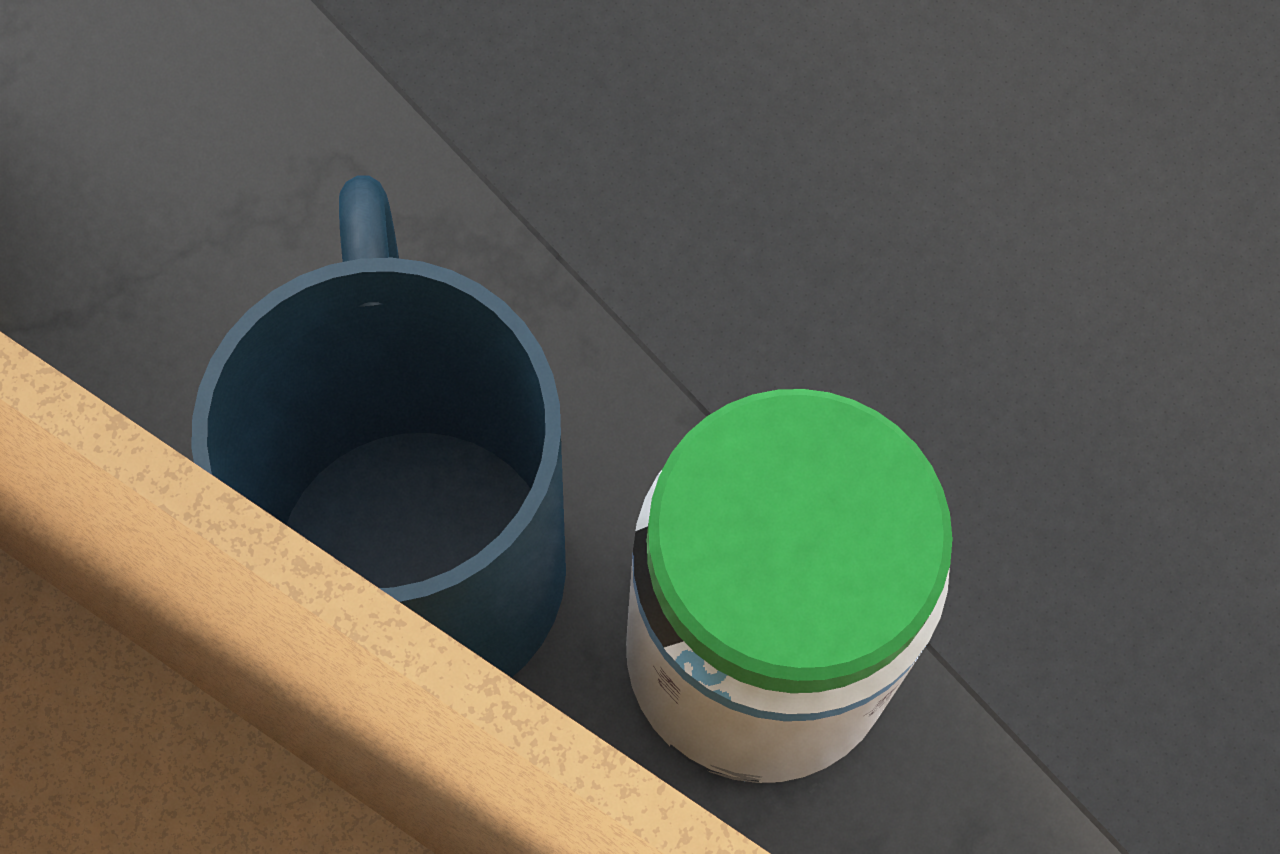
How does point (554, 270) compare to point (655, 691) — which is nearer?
point (655, 691)

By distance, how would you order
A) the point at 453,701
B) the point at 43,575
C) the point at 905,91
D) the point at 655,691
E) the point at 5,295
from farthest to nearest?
the point at 905,91 > the point at 5,295 > the point at 43,575 > the point at 655,691 > the point at 453,701

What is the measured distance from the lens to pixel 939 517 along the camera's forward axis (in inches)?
15.25

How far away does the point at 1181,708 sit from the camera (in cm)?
133.4

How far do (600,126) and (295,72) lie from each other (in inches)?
37.29

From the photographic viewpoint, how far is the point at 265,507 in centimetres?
46.1

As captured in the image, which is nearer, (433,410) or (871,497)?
(871,497)

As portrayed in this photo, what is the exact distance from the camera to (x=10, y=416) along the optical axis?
0.28 metres

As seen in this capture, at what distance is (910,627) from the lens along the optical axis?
0.38m

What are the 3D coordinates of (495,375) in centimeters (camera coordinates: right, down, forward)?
(-3.1, -1.1, 43.8)

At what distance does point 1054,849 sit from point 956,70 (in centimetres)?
109.5

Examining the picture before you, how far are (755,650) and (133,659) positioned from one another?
0.565 ft

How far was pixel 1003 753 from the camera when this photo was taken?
0.48 m

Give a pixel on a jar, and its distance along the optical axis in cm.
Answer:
(783,582), 38.2 cm

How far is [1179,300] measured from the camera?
1434 mm

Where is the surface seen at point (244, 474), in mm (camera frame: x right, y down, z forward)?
(-85, 10, 434)

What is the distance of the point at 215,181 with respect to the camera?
1.712ft

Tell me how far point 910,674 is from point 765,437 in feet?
0.37
